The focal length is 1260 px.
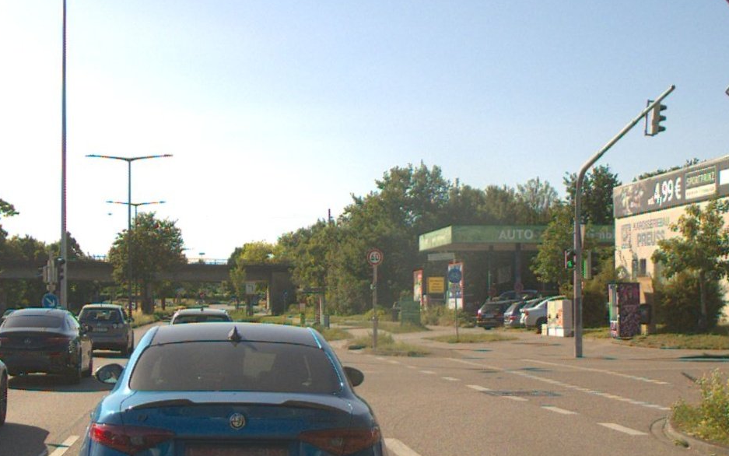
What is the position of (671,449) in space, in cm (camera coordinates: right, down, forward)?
(342, 237, 1430)

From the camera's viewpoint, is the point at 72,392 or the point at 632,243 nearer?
the point at 72,392

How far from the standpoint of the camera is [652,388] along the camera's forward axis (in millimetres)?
24954

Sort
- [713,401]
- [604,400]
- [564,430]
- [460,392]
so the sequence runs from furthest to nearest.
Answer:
[460,392]
[604,400]
[564,430]
[713,401]

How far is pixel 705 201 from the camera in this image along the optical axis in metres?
51.2

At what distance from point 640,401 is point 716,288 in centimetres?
2566

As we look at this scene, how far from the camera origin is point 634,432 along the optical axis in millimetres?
16248

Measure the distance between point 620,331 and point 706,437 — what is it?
107ft

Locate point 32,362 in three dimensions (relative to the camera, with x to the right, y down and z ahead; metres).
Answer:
(-6.19, 2.38, 22.94)

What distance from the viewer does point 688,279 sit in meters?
46.2

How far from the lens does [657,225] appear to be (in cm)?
5629

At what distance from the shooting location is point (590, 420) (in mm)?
17771

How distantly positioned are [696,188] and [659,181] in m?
4.41

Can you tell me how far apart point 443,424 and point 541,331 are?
3874 cm

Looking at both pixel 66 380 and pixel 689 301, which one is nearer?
pixel 66 380

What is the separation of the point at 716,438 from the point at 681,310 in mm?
32250

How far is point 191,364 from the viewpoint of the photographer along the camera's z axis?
22.8ft

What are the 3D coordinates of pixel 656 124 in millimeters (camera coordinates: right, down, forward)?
(7675, -2578, 34308)

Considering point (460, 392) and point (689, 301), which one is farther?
point (689, 301)

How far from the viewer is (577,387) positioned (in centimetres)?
2528

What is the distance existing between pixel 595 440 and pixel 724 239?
30.9m

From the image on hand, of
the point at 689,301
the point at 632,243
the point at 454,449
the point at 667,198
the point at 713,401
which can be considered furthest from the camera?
the point at 632,243

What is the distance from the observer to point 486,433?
1576cm
